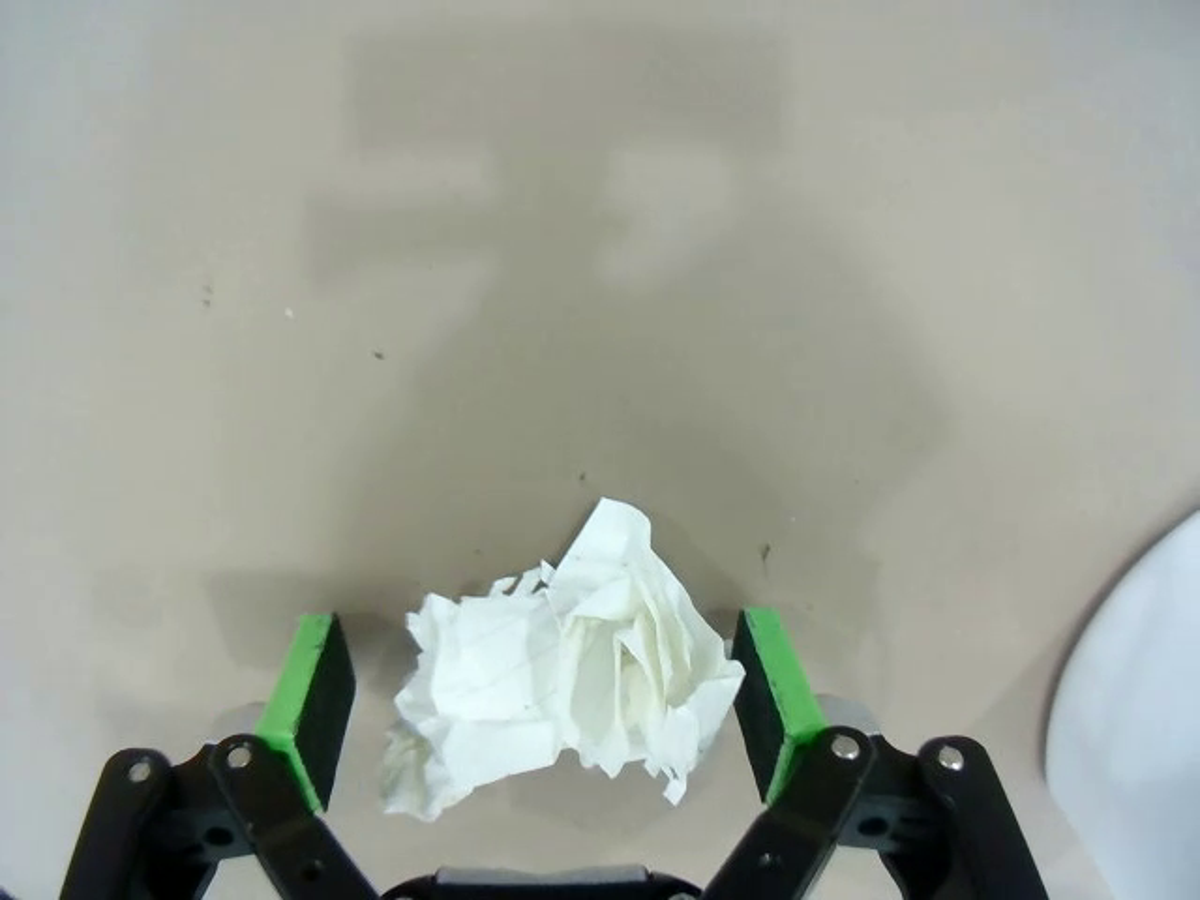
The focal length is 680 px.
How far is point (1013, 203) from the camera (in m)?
0.12
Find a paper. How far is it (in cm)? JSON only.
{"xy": [589, 655], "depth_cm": 12.1}
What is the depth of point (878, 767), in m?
0.09
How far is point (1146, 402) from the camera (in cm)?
13.6
